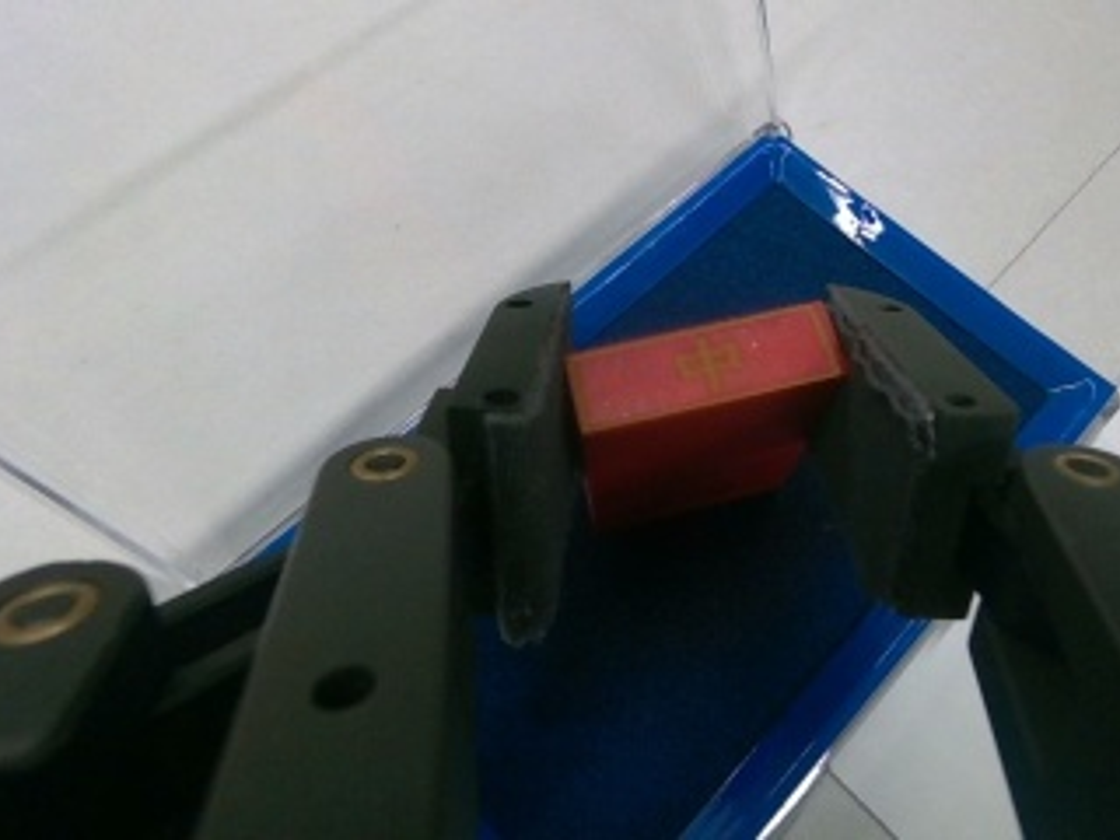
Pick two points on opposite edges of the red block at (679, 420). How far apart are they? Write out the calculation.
Physical span ≈ 3.0 cm
Edge pixels: (582, 442), (838, 385)
Span in pixels = sqrt((838 - 582)^2 + (442 - 385)^2) = 262 px
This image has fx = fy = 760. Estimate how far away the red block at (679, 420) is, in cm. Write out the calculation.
Depth = focal length * physical span / span in pixels = 760 * 3.0 / 262 = 8.7 cm
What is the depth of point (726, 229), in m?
0.15
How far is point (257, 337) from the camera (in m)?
0.15
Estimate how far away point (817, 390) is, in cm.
8.5
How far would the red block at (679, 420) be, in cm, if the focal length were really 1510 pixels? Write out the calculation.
Depth = focal length * physical span / span in pixels = 1510 * 3.0 / 262 = 17.3 cm
